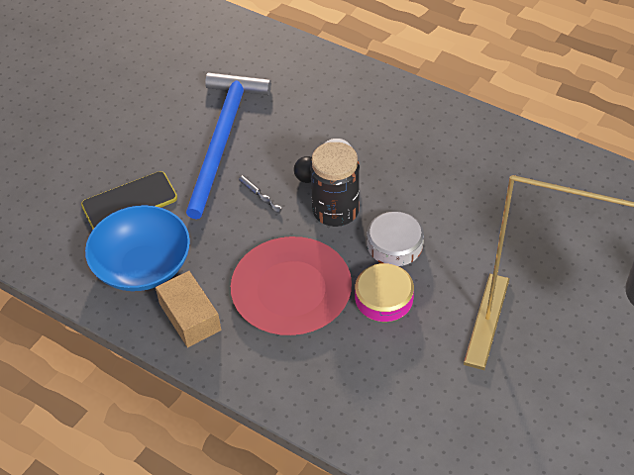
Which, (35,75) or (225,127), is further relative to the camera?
(35,75)

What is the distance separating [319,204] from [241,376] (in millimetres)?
297

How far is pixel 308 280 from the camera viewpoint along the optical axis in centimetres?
156.3

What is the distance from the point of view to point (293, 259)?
158.6cm

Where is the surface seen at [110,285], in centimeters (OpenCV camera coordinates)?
(-30.0, 7.0, 152.6)

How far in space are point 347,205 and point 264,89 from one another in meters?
0.320

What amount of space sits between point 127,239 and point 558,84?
1.695 metres

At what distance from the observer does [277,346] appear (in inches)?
58.94

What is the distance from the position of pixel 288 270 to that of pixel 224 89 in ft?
1.330

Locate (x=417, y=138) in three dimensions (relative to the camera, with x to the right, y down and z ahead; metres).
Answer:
(0.167, -0.165, 1.741)

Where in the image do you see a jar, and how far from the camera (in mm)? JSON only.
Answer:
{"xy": [335, 184], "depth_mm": 1546}

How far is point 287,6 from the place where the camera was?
318.3 centimetres

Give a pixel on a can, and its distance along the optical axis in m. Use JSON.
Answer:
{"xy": [395, 238], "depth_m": 1.567}

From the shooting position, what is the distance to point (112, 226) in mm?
1606

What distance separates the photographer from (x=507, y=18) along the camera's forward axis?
311.9 cm

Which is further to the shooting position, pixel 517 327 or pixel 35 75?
pixel 35 75

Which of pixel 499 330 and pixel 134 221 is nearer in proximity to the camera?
pixel 499 330

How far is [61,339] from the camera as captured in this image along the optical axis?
2.462 m

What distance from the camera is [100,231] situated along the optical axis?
1593mm
